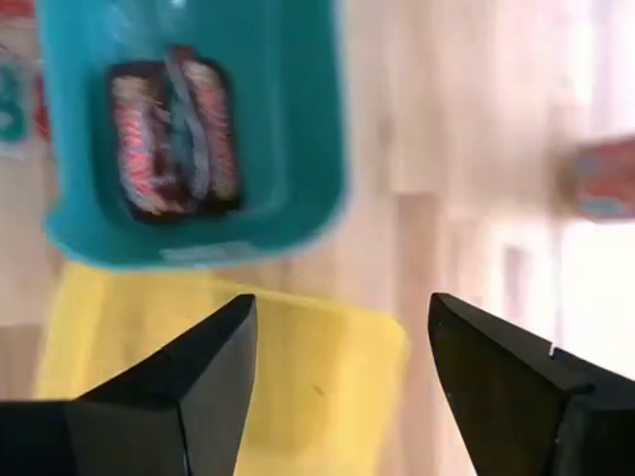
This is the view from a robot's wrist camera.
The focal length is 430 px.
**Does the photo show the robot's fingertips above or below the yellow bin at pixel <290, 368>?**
above

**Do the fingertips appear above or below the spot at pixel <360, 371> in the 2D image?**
above

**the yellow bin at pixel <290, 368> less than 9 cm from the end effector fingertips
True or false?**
false

